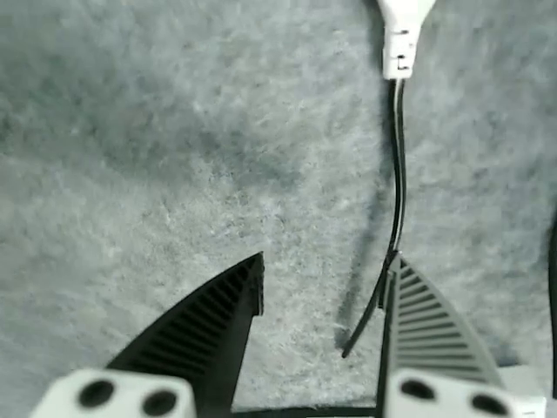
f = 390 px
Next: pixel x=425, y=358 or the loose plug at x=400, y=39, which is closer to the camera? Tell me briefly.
The closer one is pixel x=425, y=358.
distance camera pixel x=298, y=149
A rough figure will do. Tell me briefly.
It's about 14 cm away.
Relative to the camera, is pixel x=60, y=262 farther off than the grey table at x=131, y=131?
Yes.
